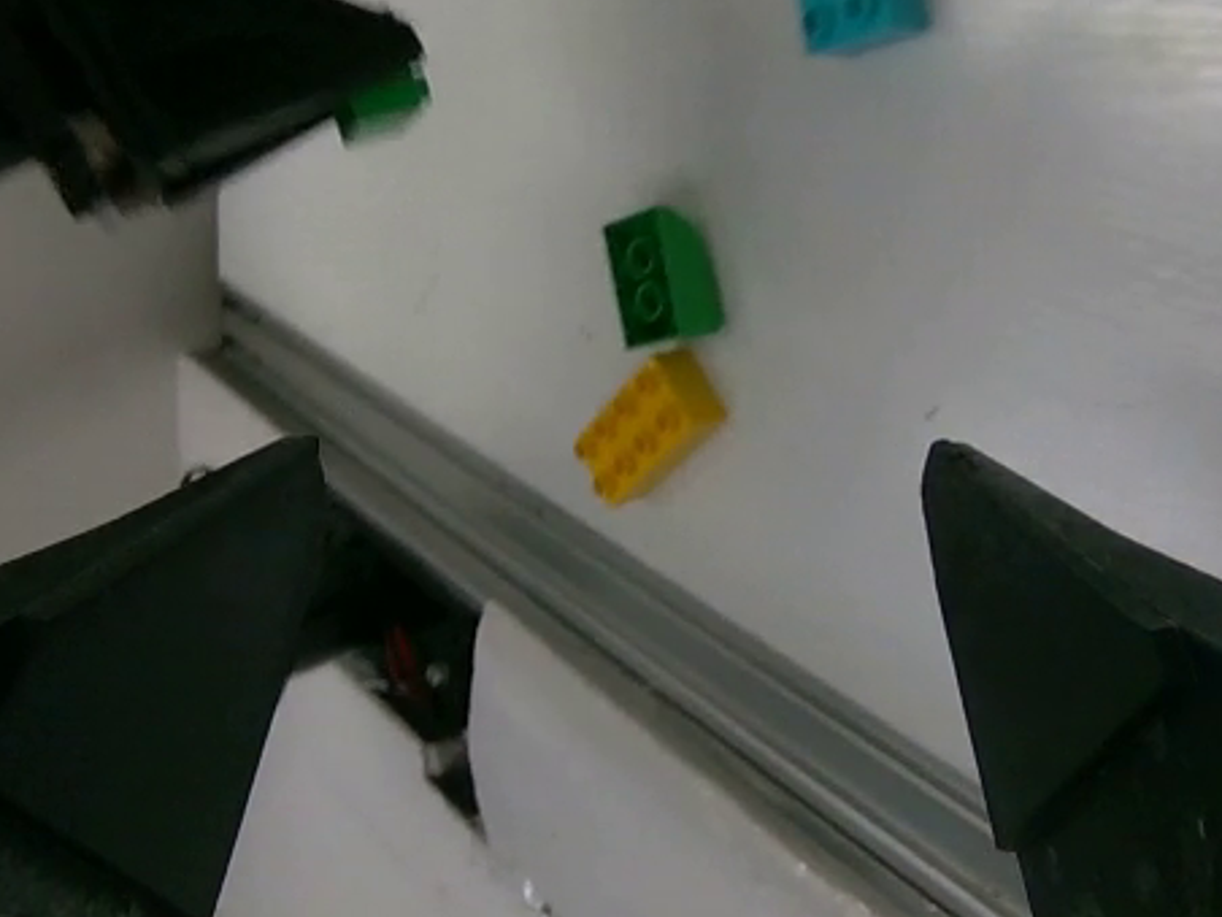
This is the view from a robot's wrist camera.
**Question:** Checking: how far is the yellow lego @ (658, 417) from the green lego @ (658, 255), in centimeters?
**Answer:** 5.9 centimeters

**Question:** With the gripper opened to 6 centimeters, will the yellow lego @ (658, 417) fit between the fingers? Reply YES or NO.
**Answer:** YES

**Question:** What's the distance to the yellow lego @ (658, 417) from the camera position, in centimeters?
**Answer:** 38.5 centimeters

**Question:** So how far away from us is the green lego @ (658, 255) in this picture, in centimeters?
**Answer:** 37.7 centimeters

